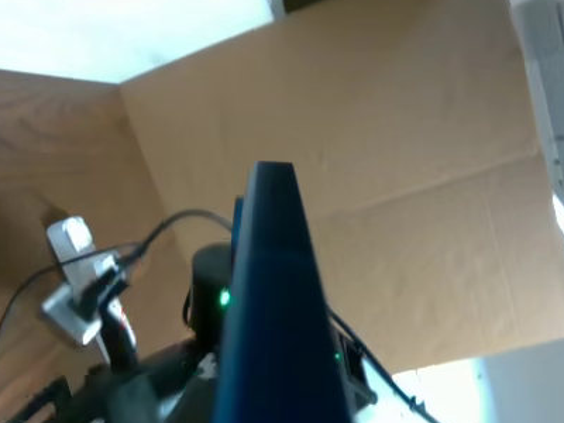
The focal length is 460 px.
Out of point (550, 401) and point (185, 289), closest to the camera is point (185, 289).
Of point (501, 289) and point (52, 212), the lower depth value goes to point (52, 212).
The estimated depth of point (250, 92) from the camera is 93 cm.
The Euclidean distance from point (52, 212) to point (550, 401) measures 434 cm.
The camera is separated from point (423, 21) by 88 cm.
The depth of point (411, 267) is 99 cm.
